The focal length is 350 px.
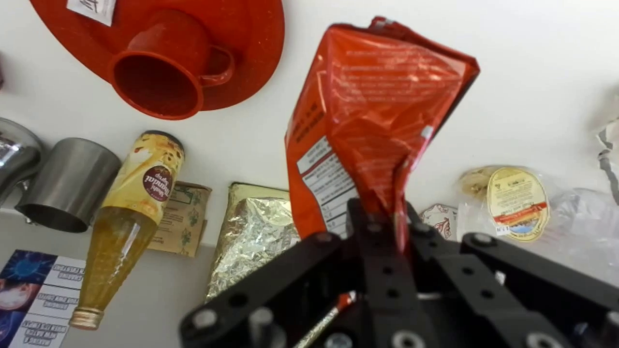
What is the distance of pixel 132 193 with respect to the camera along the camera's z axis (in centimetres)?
47.8

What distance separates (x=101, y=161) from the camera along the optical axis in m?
0.585

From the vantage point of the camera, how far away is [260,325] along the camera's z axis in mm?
87

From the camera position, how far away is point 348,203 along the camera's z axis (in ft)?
0.487

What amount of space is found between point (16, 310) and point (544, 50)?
769 millimetres

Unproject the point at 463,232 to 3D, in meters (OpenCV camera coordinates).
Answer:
(0.247, 0.093, 0.576)

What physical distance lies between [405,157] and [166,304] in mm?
567

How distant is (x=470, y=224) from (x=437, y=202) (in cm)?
8.6

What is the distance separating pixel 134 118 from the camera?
0.526 meters

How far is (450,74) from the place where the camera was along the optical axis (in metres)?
0.127

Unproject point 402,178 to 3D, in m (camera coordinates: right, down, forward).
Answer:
(0.034, 0.001, 0.132)

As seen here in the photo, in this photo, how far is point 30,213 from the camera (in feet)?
1.750

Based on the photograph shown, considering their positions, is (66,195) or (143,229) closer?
(143,229)

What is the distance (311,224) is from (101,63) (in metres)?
0.400

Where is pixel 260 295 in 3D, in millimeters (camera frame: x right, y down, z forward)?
(-13, 32, 94)

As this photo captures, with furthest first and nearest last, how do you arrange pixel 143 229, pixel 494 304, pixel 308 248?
pixel 143 229 > pixel 308 248 > pixel 494 304

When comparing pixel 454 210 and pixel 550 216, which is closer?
pixel 550 216

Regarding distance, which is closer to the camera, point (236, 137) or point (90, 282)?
point (90, 282)

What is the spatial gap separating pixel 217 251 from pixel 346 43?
513 millimetres

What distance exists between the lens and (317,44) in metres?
0.397

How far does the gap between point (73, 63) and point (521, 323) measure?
0.539 m

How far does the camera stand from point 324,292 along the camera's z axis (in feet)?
0.407

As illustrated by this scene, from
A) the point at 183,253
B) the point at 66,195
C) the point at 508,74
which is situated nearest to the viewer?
the point at 508,74
